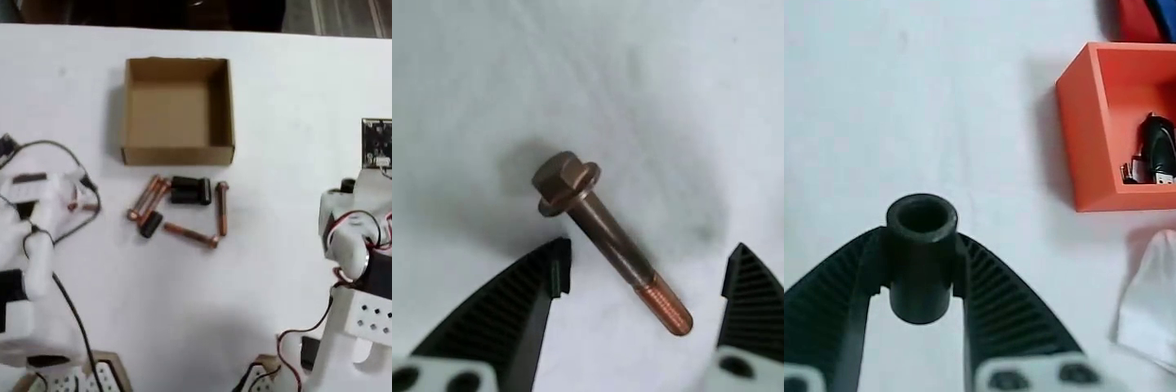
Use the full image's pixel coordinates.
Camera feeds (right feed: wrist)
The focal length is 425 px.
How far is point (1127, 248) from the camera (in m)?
0.281
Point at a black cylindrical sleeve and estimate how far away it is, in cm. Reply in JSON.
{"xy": [922, 281], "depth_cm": 12.7}
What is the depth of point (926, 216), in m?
0.134
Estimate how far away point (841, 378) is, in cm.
8.2
